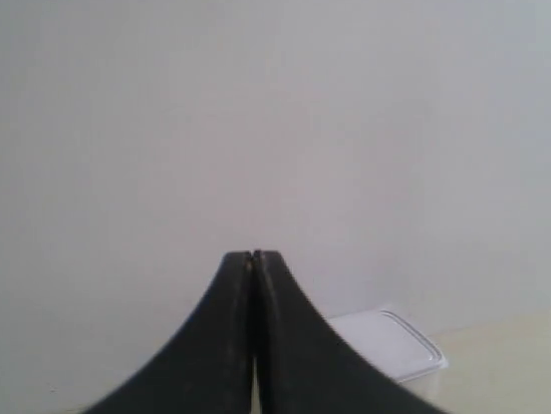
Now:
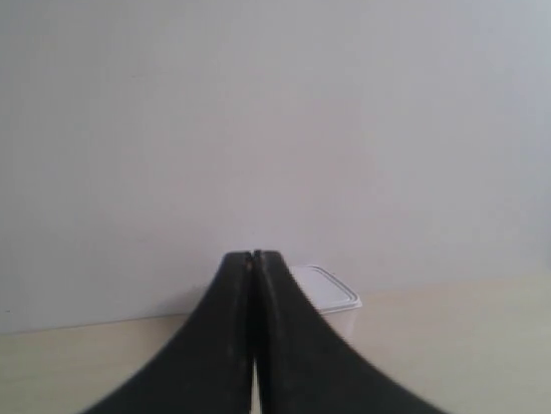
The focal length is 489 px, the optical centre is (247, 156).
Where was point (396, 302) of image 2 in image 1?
[485, 347]
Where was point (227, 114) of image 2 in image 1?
[274, 157]
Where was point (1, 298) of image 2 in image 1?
[43, 381]
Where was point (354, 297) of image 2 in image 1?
[437, 354]
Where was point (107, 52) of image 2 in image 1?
[131, 106]
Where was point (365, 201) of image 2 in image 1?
[441, 234]
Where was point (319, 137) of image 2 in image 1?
[383, 170]
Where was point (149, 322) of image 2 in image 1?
hidden
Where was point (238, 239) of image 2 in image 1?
hidden
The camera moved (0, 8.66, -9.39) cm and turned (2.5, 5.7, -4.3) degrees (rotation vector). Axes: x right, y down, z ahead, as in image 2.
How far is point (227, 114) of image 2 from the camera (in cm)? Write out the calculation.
In image 1: (274, 157)
Lens distortion: small
With the camera's turn undone = (274, 157) rotated by (-2.5, -5.7, 4.3) degrees = (224, 179)
Disparity in y = 179 - 114 = 65 px
Pixels from centre = 179 - 156 = 23 px
Depth = (focal length * move down - pixels from centre * move ahead) / disparity = (489 * 8.66 - 23 * (-9.39)) / 65 = (4234.74 - (-215.97)) / 65 = 4450.71 / 65 = 68.5 cm
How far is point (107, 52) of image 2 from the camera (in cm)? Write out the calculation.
In image 1: (131, 106)
Lens distortion: small
With the camera's turn undone = (131, 106) rotated by (-2.5, -5.7, 4.3) degrees = (82, 116)
Disparity in y = 116 - 52 = 64 px
Pixels from centre = 116 - 156 = -40 px
Depth = (focal length * move down - pixels from centre * move ahead) / disparity = (489 * 8.66 - (-40) * (-9.39)) / 64 = (4234.74 - 375.6) / 64 = 3859.14 / 64 = 60.3 cm
